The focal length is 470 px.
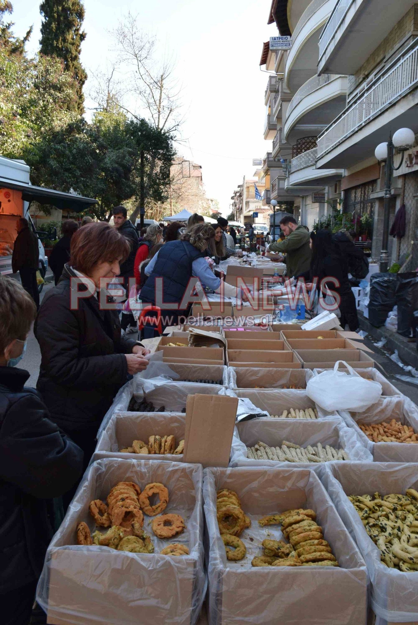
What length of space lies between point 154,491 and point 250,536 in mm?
500

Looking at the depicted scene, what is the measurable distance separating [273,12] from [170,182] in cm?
1354

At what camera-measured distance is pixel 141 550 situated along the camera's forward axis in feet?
6.15

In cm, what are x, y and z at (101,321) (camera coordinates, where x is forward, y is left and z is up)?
(257, 59, -5)

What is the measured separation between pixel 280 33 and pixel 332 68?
61.8ft

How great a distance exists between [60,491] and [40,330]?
3.19ft

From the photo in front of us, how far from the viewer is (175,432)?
2.93 meters

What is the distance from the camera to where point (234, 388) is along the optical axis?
3.43 meters

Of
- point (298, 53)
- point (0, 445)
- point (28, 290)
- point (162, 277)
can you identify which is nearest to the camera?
point (0, 445)

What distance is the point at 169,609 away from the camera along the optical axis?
5.34 ft

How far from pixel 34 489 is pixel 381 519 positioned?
5.07 ft

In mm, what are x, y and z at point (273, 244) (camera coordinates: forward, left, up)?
(7594, -1045, 1092)

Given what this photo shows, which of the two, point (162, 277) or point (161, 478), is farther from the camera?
point (162, 277)

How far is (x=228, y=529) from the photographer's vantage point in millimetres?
2129

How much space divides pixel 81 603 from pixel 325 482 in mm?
1218

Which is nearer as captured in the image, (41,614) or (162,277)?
(41,614)

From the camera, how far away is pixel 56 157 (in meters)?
21.3

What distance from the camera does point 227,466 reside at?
2.37 m

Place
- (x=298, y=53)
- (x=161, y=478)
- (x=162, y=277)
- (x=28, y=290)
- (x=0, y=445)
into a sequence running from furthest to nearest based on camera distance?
(x=298, y=53) > (x=28, y=290) > (x=162, y=277) > (x=161, y=478) > (x=0, y=445)

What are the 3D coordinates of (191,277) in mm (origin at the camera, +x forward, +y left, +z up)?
(5324, 200, 399)

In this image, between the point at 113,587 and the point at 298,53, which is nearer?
the point at 113,587

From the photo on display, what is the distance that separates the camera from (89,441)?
2.70m

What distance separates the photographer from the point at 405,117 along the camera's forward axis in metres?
10.8
